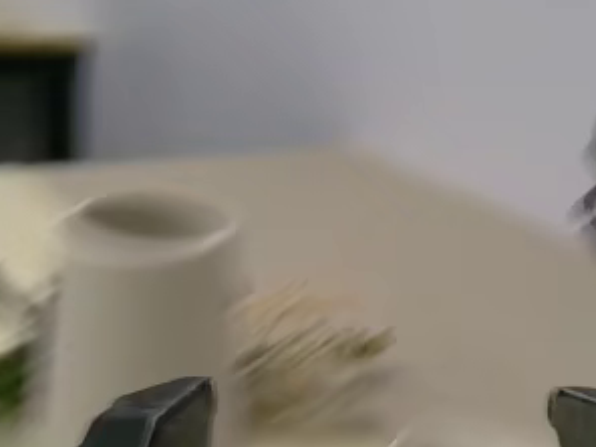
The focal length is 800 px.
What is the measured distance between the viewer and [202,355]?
0.265 meters

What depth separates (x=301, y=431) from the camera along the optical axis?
0.384 metres

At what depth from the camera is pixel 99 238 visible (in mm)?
262

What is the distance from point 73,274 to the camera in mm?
250

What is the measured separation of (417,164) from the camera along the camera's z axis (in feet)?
2.728

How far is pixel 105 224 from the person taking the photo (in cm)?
27.3

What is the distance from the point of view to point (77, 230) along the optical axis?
0.262 metres

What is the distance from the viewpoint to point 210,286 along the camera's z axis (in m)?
0.262

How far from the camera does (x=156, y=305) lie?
0.250 m
